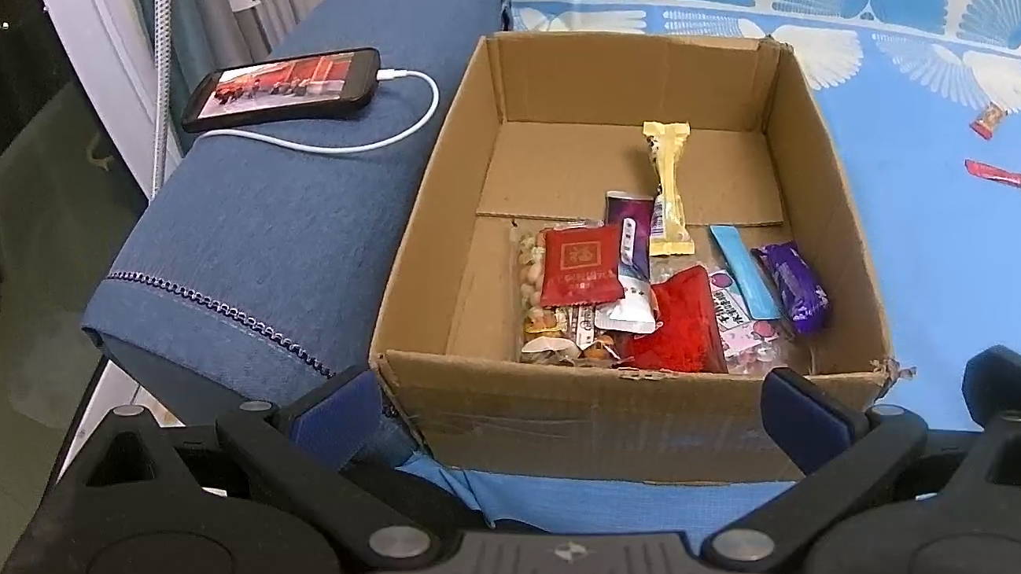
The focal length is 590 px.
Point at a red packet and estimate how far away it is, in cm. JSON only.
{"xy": [580, 270], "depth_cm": 39.8}
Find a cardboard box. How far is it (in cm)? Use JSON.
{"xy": [544, 121], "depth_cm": 56.8}
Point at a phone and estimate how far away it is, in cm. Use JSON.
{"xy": [330, 82], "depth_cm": 39.5}
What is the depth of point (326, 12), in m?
0.509
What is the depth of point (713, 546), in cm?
5.9
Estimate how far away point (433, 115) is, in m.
0.422
